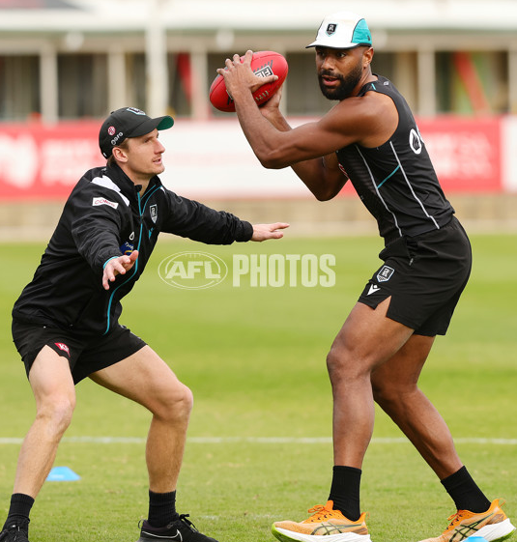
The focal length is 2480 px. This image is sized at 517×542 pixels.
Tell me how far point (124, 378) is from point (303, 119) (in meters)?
54.0

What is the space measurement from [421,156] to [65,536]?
2703 mm

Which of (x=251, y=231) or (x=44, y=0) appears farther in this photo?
(x=44, y=0)

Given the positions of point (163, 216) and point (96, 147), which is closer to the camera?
point (163, 216)

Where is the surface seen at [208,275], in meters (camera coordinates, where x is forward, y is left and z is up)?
(15.44, 0.31, -0.03)

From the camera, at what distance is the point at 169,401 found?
41.5 ft

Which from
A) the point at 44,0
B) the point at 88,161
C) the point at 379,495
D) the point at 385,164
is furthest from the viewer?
the point at 44,0

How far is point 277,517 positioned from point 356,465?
6.79 ft

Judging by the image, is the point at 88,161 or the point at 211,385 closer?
the point at 211,385

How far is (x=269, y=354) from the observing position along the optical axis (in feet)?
86.9

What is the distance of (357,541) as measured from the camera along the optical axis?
11.4 m

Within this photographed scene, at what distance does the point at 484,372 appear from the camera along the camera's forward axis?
24.0 m

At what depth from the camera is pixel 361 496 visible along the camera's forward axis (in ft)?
48.8

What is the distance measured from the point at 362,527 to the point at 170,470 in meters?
1.56

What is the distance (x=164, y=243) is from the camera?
49.5 m

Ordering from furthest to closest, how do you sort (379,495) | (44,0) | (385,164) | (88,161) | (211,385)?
(44,0), (88,161), (211,385), (379,495), (385,164)

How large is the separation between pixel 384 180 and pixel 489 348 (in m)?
14.9

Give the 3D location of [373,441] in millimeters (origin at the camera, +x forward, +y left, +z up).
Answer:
(18629, -865, -1280)

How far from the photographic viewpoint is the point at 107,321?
40.8 feet

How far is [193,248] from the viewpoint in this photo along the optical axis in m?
44.2

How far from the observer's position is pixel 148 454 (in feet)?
42.2

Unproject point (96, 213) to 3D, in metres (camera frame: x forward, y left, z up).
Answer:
(11.80, 0.77, 0.28)

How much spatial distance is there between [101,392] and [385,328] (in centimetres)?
1192
